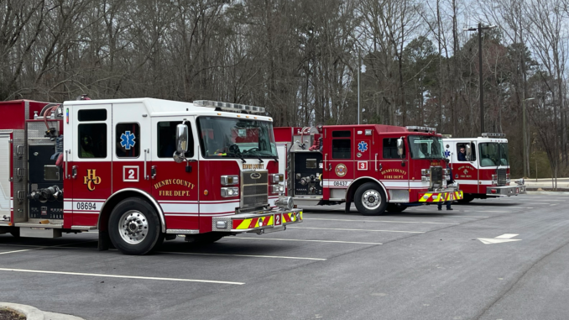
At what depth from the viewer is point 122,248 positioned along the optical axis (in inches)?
440

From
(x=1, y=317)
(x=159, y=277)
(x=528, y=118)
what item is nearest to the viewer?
(x=1, y=317)

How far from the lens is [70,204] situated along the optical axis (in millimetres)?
11648

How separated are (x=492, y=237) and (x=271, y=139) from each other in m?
5.36

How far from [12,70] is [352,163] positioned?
48.4ft

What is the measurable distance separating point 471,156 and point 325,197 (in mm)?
6934

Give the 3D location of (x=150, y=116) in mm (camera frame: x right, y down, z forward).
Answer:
(-2334, -761, 10945)

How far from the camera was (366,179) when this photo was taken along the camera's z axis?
19438 mm

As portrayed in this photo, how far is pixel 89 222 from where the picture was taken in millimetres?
11461

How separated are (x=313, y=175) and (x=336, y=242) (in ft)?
24.6

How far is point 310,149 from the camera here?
20.2 metres

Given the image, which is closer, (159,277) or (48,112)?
(159,277)

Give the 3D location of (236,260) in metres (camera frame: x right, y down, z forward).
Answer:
(-0.83, 1.72, 10.73)

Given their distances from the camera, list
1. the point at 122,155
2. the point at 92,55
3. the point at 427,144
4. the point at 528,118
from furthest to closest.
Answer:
the point at 528,118 → the point at 92,55 → the point at 427,144 → the point at 122,155

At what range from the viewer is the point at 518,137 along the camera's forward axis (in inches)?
1845

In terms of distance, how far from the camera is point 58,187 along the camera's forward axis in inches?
472

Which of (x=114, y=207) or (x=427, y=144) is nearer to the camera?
(x=114, y=207)

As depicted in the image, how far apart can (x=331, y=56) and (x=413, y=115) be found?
83.1ft

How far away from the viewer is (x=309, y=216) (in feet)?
65.2

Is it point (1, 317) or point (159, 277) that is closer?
point (1, 317)

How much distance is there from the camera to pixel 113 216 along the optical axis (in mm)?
11195

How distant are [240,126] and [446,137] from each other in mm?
15953

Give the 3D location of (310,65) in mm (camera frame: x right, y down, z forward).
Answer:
(1821, -6745, 44656)
